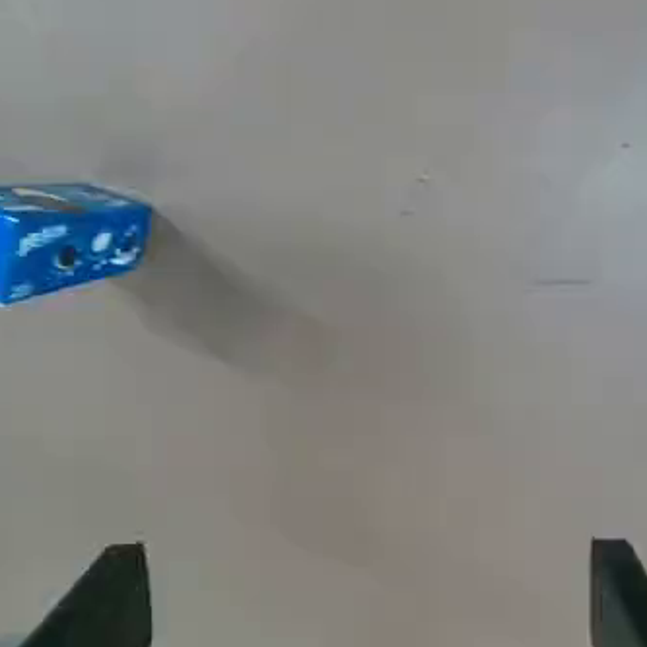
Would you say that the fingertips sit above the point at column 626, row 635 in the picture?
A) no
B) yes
B
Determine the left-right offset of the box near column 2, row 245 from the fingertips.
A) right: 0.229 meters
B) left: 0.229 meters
B
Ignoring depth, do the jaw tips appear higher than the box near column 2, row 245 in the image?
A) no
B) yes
A
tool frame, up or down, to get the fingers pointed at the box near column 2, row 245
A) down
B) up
B
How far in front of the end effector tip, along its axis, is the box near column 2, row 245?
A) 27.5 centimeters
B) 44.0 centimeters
A
